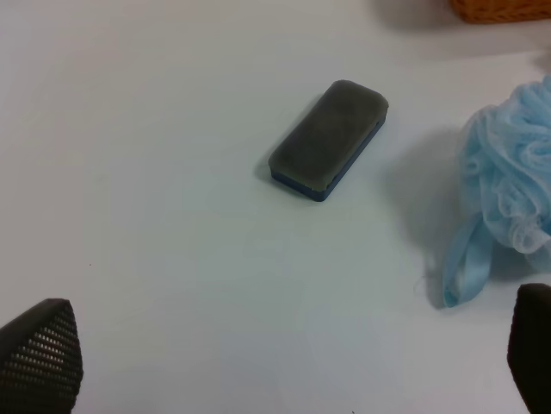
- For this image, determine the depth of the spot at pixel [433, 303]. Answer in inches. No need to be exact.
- 11 inches
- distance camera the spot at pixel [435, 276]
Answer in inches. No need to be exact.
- 11 inches
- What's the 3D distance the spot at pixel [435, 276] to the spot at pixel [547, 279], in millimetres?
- 60 millimetres
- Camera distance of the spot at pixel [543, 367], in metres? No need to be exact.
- 0.11 metres
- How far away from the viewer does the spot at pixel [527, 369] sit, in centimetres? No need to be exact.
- 11 centimetres
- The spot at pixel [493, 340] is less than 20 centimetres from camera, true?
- No
